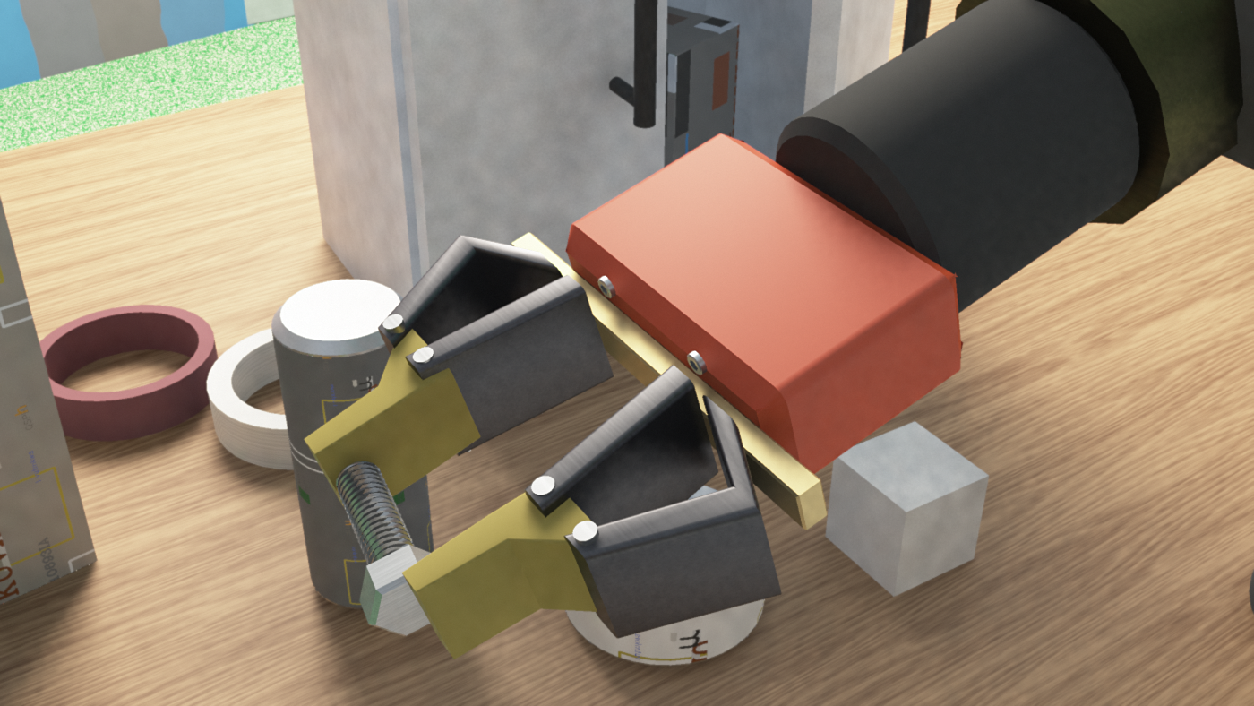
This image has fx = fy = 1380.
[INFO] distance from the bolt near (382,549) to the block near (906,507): 34cm.
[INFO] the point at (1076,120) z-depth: 30cm.
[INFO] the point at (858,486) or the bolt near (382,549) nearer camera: The bolt near (382,549).
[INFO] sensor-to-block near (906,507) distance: 57cm.
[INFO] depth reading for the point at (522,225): 71cm.
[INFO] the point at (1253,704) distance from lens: 54cm.
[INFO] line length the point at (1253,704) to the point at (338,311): 39cm.
